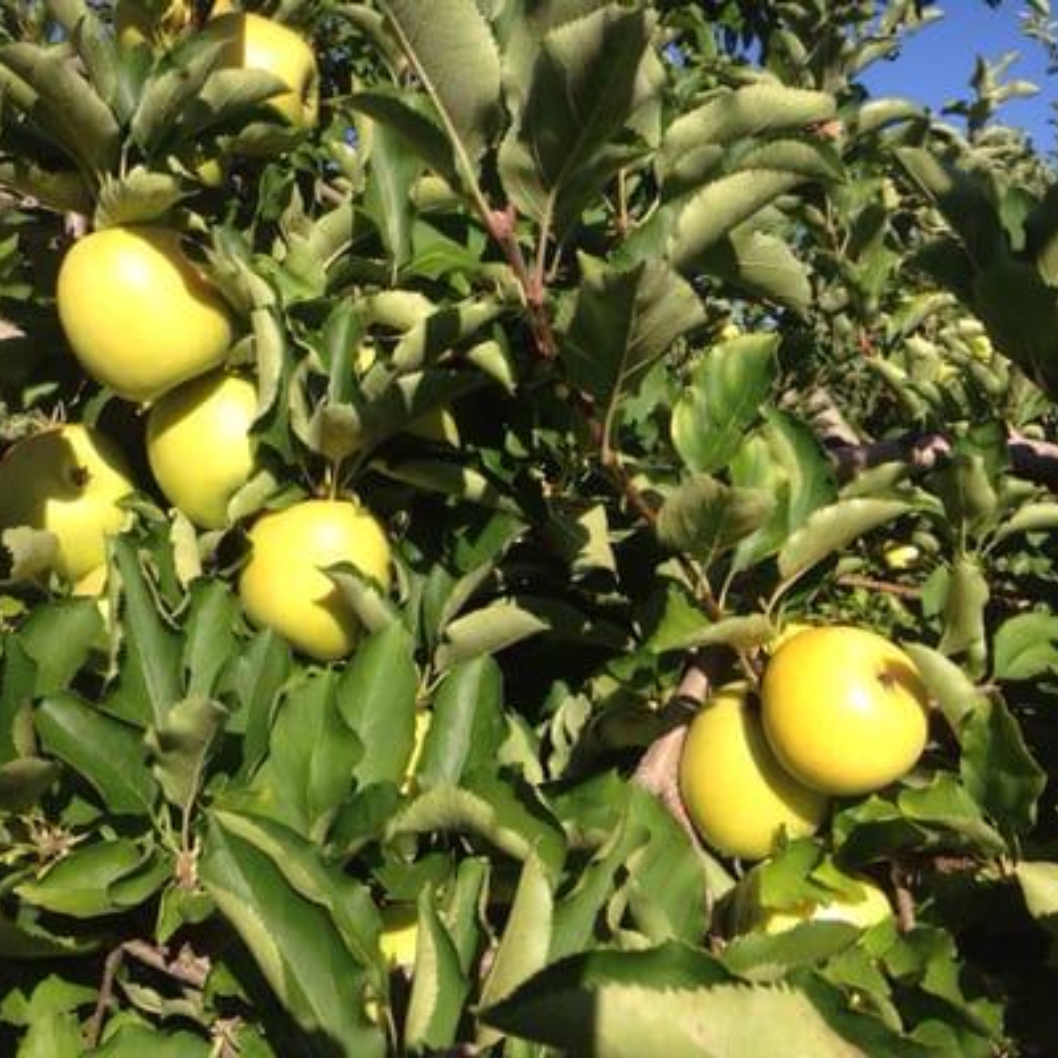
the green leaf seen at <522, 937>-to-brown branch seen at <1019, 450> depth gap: 32.9 cm
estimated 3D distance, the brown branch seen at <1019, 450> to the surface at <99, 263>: 49.1 cm
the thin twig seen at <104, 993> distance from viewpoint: 74.9 cm
